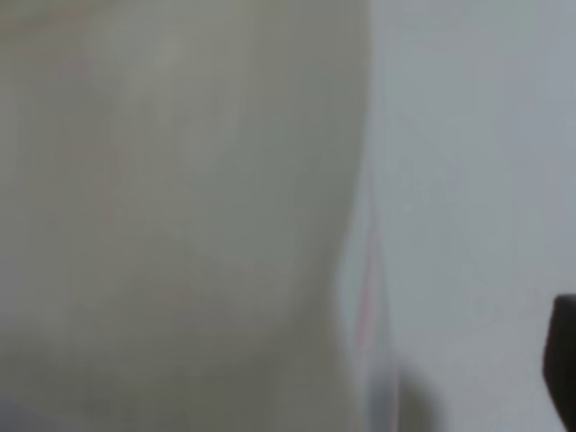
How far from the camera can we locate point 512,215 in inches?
5.71

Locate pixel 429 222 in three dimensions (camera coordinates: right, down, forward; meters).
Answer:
(0.038, 0.003, 0.146)

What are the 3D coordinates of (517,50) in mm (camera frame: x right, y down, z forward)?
(77, -54, 184)

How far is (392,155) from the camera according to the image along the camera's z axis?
0.532ft

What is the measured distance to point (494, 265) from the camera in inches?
5.36

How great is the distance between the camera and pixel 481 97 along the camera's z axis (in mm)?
173

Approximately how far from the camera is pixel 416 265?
0.139 metres

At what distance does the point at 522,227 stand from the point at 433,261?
1.01 inches

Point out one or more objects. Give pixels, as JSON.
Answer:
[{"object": "bottle", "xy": [181, 207]}]

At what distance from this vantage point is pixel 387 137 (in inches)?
6.59

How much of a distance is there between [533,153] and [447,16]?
0.227 ft

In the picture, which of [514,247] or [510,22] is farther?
[510,22]

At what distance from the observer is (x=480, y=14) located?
19.8 cm

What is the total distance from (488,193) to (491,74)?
50 mm

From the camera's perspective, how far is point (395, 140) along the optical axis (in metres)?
0.166

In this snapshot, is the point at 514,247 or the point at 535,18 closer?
the point at 514,247

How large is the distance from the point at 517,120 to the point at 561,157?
0.018m
